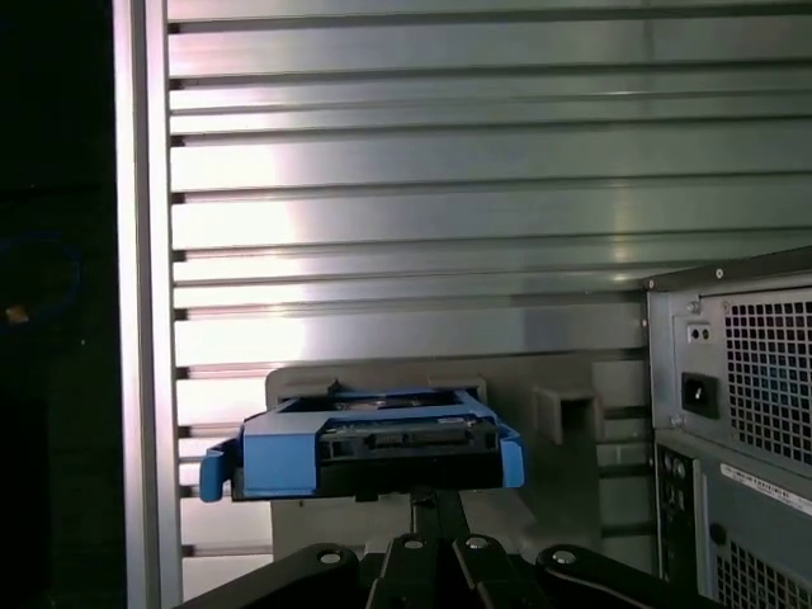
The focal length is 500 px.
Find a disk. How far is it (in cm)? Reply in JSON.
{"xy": [369, 461], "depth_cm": 18.5}
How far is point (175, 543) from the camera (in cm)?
33.3
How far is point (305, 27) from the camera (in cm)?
34.4
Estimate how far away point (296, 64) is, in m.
0.343
